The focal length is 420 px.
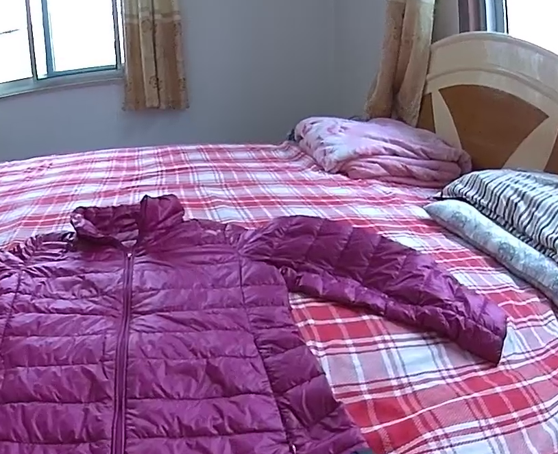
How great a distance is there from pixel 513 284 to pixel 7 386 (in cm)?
81.2

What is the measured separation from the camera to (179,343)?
1.415 ft

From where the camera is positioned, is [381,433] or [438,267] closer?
[381,433]

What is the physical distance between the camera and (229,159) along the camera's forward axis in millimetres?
1484

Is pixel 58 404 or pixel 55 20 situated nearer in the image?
pixel 58 404

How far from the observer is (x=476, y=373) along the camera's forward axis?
0.463 metres

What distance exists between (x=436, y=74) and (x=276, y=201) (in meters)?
1.011

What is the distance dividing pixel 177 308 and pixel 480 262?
0.610 meters

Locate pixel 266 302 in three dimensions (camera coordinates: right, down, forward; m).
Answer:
(-0.016, 0.096, 0.530)

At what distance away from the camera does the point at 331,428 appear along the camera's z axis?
1.153ft

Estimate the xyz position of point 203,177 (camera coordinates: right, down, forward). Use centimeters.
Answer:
(-21.0, -14.4, 119.2)

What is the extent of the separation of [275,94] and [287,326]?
88.52 inches

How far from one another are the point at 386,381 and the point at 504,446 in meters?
0.157

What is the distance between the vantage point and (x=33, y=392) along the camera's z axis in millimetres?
331

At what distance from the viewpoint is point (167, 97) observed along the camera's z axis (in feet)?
7.640

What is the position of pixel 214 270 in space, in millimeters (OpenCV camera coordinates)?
(-92, 62, 594)

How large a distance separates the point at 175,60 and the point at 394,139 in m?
1.448

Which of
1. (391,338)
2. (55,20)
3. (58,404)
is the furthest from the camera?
(55,20)

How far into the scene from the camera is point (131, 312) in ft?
1.600

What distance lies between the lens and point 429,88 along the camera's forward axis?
158.9cm

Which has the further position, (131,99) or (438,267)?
(131,99)

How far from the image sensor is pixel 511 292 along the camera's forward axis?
674mm

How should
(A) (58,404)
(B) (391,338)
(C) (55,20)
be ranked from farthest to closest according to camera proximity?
1. (C) (55,20)
2. (B) (391,338)
3. (A) (58,404)
